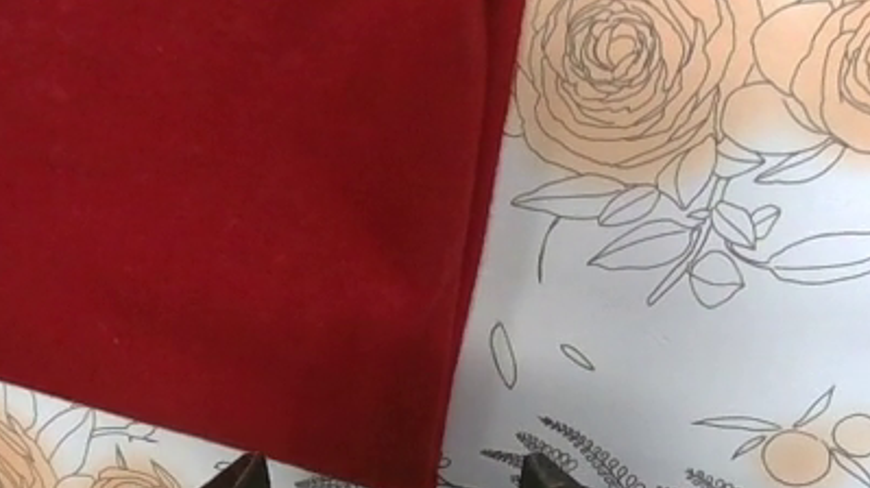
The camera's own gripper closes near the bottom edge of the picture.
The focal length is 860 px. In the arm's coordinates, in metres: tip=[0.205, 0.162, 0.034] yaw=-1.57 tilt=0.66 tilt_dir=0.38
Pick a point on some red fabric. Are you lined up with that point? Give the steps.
Red fabric: at (110, 120)
Going straight down, the gripper lands at: (418, 441)
Gap right in the image ≈ -0.058 m
Gap up in the image ≈ 0.060 m
Image right, in the arm's axes = (cos(yaw), sin(yaw)) = (cos(-1.57), sin(-1.57)) = (0.001, -1.000)
Image up, in the arm's axes = (-sin(yaw), cos(yaw)) = (1.000, 0.001)
Move = gap right × image right + gap up × image up = -0.058 × (0.001, -1.000) + 0.060 × (1.000, 0.001) = (0.060, 0.058) m
Target = tip + move = (0.205, 0.162) + (0.060, 0.058) = (0.265, 0.220) m
Length of the move = √(0.060² + 0.058²) = 0.083 m
Lined up (within 0.02 m)? 0.083 ≥ 0.02, so no
